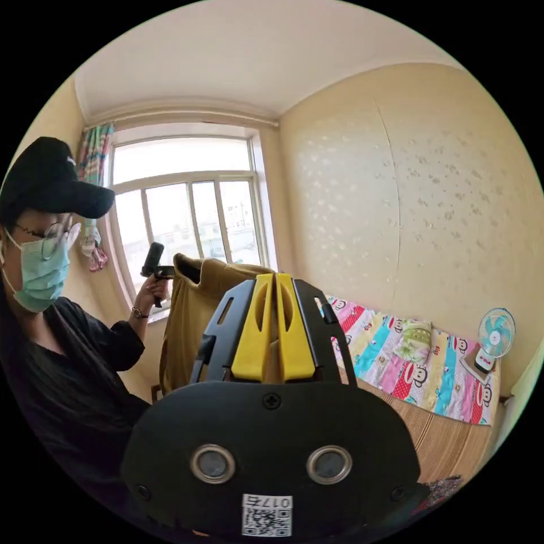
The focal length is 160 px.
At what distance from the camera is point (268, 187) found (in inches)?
70.54

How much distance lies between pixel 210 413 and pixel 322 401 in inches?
1.50

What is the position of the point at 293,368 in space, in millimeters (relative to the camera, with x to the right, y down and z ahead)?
(9, 40, 59)

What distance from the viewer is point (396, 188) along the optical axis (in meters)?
0.928

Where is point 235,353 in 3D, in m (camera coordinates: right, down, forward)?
(-0.016, 0.036, 0.065)

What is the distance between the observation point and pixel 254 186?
1.866 m

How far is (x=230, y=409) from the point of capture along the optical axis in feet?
0.130

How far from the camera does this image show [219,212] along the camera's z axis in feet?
5.552

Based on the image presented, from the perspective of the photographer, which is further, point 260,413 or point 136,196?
point 136,196

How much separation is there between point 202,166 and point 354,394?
204.4 centimetres

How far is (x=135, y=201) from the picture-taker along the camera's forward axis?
114.7 centimetres

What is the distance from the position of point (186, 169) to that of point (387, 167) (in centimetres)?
189.7

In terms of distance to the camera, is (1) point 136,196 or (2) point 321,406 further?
(1) point 136,196

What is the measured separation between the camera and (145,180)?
1143mm

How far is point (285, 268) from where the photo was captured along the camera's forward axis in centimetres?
212.8

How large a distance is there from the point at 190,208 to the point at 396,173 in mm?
1914

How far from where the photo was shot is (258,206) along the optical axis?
1951 millimetres

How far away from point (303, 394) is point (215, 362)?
3.9cm

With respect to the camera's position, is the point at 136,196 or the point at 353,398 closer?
the point at 353,398

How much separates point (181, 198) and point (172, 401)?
6.090 ft

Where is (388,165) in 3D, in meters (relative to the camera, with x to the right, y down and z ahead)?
(0.915, -0.849, 0.907)
